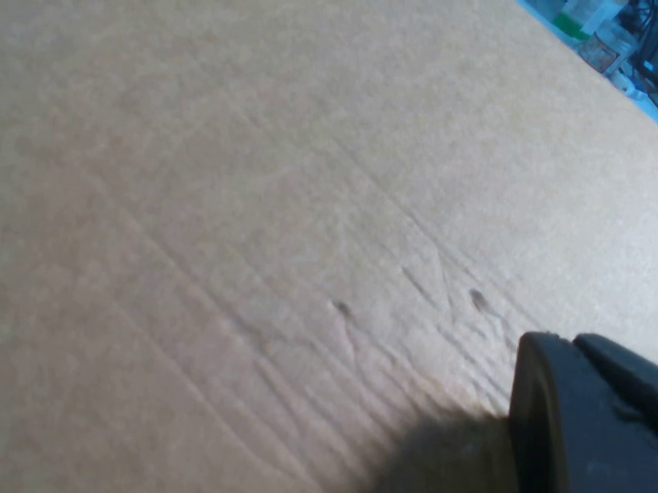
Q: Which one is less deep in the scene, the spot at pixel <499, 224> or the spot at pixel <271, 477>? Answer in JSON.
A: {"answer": "spot at pixel <271, 477>"}
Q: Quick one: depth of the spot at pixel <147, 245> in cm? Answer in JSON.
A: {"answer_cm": 11.0}
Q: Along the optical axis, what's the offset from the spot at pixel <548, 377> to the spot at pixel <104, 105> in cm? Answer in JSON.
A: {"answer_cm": 2.8}
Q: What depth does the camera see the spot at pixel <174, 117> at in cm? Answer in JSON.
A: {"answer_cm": 13.0}
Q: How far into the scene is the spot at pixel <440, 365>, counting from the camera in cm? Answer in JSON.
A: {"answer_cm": 12.2}
